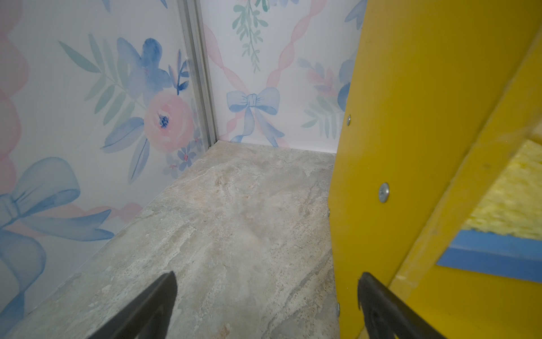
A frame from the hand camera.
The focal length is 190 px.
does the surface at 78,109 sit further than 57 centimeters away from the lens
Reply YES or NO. NO.
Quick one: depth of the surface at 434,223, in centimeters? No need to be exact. 7 centimeters.
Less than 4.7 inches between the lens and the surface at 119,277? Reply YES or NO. NO.
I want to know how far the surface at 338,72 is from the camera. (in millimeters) 409 millimeters.
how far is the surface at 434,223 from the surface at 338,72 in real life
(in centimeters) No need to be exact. 41 centimeters.
